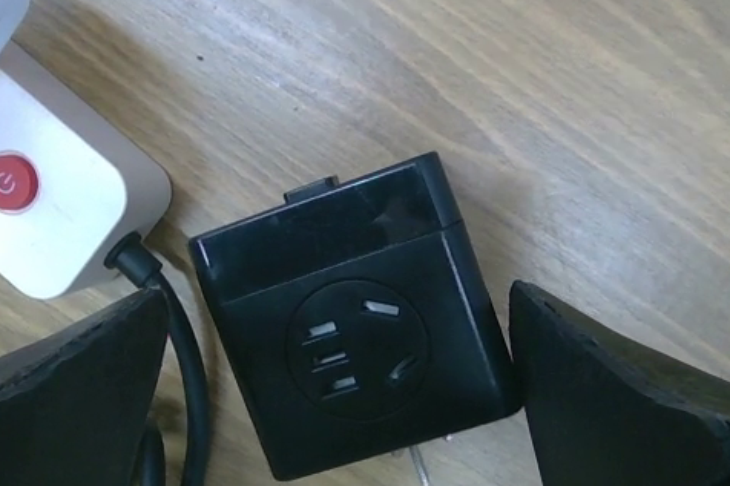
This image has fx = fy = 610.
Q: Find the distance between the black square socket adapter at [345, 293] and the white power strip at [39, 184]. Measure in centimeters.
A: 9.6 centimeters
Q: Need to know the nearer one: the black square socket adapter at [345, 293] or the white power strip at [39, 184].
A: The black square socket adapter
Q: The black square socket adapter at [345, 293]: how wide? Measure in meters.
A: 0.058 meters
